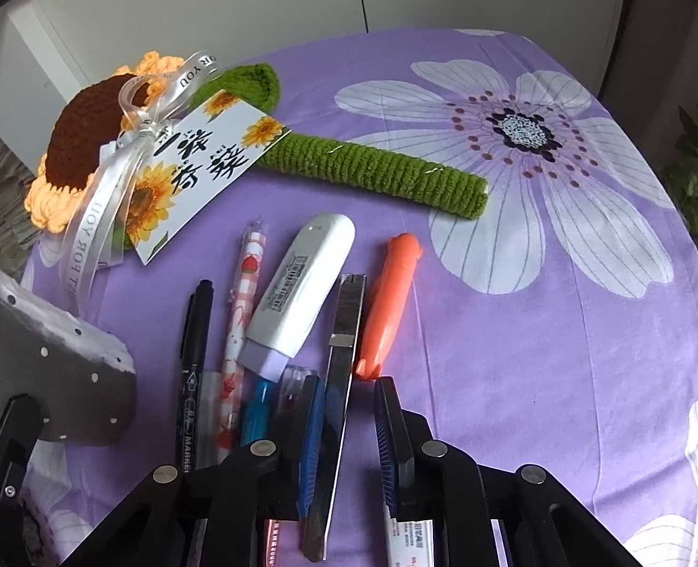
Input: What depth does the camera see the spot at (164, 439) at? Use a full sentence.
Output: The camera is separated from the spot at (164, 439) by 128 mm.
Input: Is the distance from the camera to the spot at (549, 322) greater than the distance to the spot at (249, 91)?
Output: No.
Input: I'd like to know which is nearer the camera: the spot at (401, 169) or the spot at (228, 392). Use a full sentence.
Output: Looking at the spot at (401, 169) and the spot at (228, 392), what sits nearer the lens is the spot at (228, 392).
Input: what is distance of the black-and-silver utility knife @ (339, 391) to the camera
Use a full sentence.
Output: From where the picture was taken, the black-and-silver utility knife @ (339, 391) is about 123 mm away.
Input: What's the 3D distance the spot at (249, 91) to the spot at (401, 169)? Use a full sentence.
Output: The segment joining the spot at (249, 91) and the spot at (401, 169) has a length of 163 mm.
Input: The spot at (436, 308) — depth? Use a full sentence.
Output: Measured from the camera, the spot at (436, 308) is 139 mm away.
